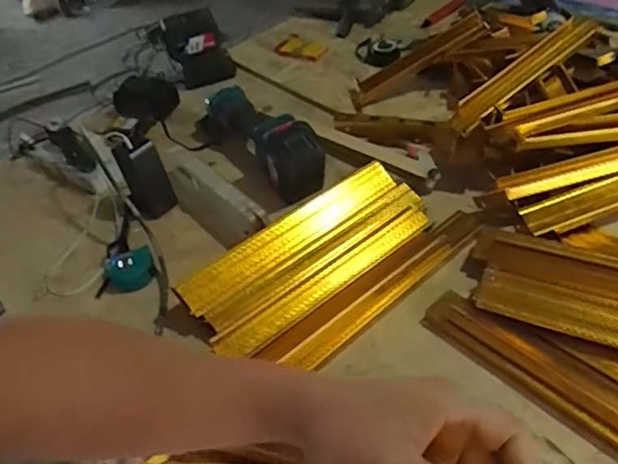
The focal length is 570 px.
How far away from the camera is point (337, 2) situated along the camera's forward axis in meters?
1.513

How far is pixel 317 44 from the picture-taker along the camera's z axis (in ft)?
4.305

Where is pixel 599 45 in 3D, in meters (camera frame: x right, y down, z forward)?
(0.482, -0.310, 0.921)

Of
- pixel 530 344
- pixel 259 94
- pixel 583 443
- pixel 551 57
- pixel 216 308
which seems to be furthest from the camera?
pixel 259 94

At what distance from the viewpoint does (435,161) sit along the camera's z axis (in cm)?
92.3

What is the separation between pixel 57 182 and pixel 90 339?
33.48 inches

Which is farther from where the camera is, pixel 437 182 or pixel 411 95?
pixel 411 95

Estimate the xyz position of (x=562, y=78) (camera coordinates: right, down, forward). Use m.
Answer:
(0.411, -0.248, 0.900)

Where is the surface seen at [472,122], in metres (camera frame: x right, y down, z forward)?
(0.251, -0.168, 0.863)

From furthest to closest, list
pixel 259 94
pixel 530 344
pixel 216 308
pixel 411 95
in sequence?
pixel 259 94
pixel 411 95
pixel 216 308
pixel 530 344

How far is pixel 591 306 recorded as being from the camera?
0.618 metres

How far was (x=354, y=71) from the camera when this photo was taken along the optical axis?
1188 millimetres

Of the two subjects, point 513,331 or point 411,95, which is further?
point 411,95

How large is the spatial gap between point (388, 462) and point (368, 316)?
450mm

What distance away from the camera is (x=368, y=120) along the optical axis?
1.007 meters

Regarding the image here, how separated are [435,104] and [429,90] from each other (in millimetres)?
36

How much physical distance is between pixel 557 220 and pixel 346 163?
0.430 m

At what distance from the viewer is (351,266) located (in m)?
0.790

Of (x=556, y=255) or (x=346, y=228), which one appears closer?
(x=556, y=255)

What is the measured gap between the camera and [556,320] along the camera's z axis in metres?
0.623

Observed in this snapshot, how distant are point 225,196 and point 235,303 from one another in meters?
0.184

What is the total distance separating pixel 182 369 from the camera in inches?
13.02

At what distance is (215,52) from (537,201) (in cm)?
79.6
